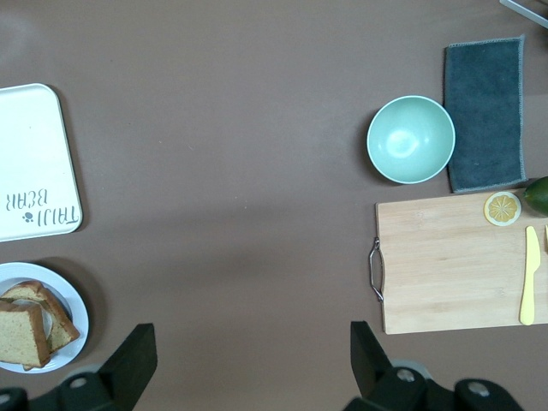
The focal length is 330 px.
Input: Work out how far pixel (x=144, y=168) is from the camera's viewpoint. (Unit: centimetres)
Output: 58.5 cm
Input: pixel (x=366, y=206) vs pixel (x=124, y=394), which is further away
Output: Pixel (x=366, y=206)
Input: How far would I have to move to get from pixel (x=159, y=76) to pixel (x=459, y=241) in a straight line? (Unit: centimetres)
Output: 58.4 cm
